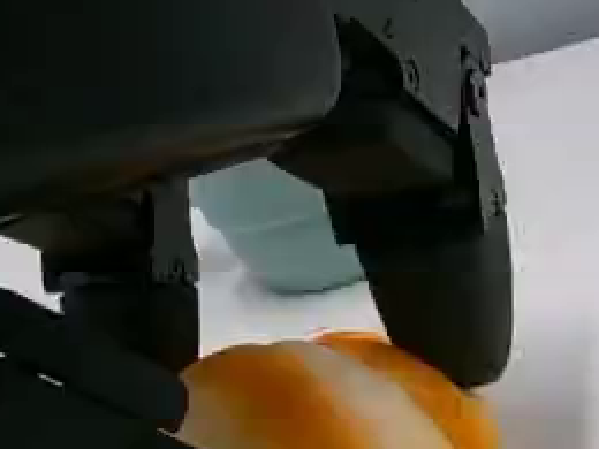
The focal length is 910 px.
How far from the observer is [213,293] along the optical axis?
0.290 meters

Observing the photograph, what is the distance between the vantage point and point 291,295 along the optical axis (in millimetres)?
265

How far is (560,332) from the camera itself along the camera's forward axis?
0.187 m

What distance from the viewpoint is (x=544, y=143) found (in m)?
0.285

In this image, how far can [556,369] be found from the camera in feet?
0.576

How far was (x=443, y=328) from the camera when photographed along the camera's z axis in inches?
6.02

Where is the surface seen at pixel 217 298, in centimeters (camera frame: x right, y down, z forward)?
(-2.5, 2.3, 28.4)

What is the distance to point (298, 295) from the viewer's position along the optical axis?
0.863 feet

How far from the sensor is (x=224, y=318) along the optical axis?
270 millimetres

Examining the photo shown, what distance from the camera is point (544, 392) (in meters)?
0.170
